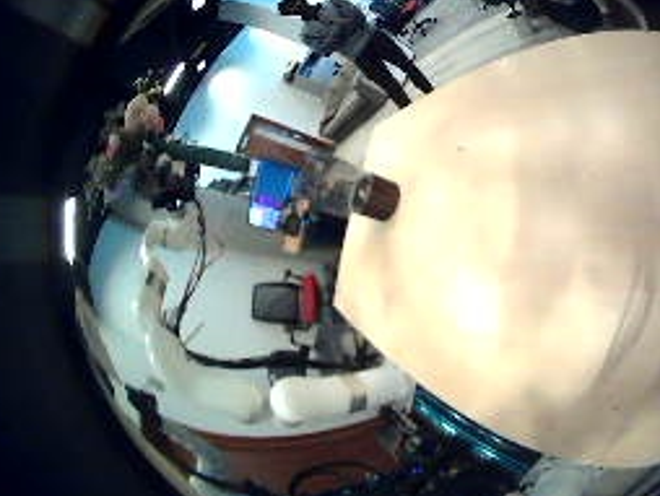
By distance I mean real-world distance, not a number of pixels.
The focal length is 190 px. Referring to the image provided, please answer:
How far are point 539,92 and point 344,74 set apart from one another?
3702 mm

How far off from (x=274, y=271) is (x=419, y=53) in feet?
12.461

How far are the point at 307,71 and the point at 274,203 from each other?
3123mm

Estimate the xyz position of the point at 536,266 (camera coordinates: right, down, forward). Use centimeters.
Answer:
(25.6, 3.3, 15.4)

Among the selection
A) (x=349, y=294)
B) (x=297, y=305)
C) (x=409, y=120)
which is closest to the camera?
(x=409, y=120)

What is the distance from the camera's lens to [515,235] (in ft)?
0.611

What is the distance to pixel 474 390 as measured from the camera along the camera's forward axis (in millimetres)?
214

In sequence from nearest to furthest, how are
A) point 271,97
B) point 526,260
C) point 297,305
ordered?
point 526,260
point 297,305
point 271,97

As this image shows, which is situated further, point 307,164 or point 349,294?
point 349,294

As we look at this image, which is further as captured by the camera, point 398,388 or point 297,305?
point 297,305

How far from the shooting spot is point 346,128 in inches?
127.98

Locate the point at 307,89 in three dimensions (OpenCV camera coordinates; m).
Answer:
(-0.803, -3.340, 3.642)

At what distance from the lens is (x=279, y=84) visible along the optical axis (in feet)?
11.501

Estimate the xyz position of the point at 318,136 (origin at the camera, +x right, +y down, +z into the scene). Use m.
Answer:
(-0.408, -2.364, 3.998)

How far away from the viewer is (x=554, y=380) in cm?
10.2

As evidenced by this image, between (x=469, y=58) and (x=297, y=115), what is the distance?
353.3 cm

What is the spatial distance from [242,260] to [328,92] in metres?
3.611

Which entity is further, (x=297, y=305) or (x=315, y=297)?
(x=297, y=305)

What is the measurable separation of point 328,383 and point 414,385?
7.87 inches

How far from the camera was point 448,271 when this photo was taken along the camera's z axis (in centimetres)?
30.1

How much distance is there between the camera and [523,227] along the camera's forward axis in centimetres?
17.5

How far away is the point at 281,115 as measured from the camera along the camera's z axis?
3686mm

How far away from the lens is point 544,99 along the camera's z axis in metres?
0.122
